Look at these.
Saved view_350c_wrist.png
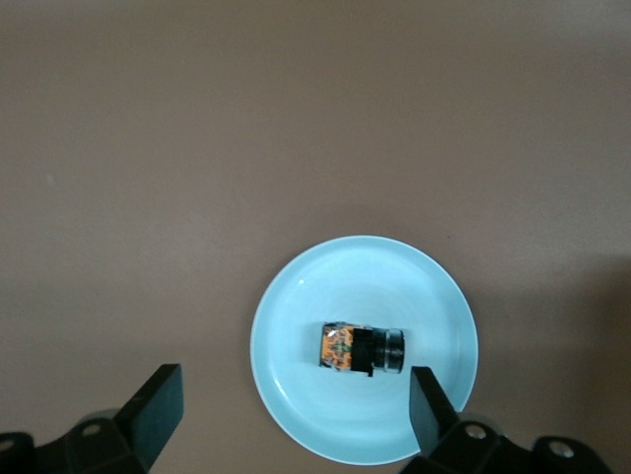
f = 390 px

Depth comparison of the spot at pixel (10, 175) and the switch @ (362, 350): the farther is the spot at pixel (10, 175).
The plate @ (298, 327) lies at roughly 334 millimetres from the camera.
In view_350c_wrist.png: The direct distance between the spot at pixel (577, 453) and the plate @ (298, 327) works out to 256 millimetres.
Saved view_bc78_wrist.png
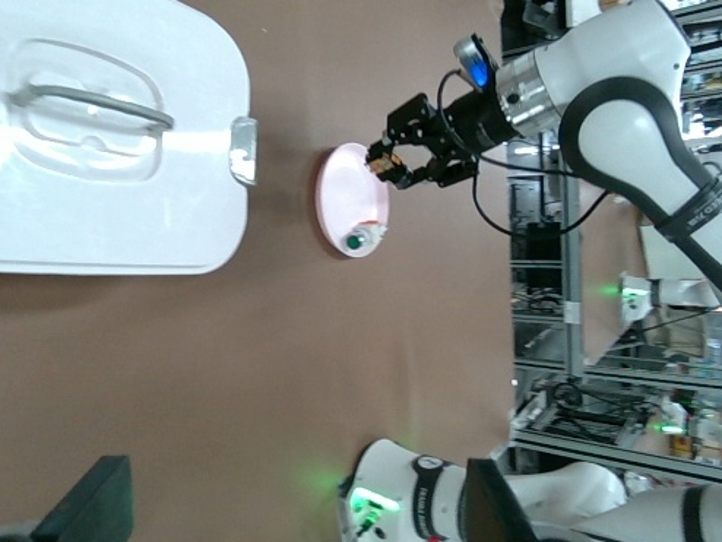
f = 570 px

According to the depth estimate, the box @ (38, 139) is 386 millimetres from the camera.
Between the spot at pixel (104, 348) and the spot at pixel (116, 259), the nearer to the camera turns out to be the spot at pixel (116, 259).
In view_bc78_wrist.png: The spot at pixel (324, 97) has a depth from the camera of 871 millimetres.
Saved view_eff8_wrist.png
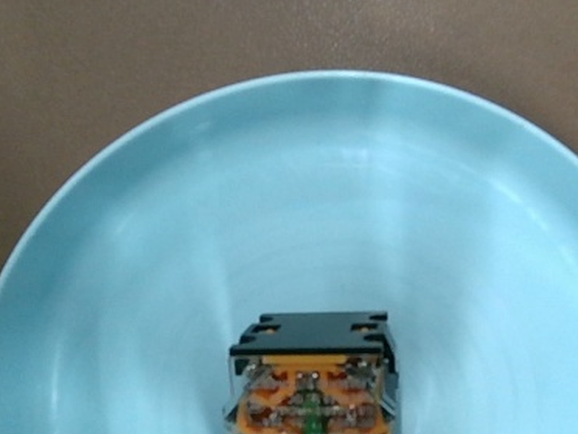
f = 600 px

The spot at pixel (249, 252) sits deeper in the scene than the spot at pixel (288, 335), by 24 millimetres.
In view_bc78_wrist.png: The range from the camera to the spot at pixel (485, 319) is 1376 millimetres.
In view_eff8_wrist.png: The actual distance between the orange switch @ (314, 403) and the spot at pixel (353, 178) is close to 60 millimetres.
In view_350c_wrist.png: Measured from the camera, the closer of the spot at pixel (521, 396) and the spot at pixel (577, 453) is the spot at pixel (577, 453).
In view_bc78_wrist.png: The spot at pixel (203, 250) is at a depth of 506 millimetres.
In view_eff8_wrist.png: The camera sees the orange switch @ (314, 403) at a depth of 126 millimetres.
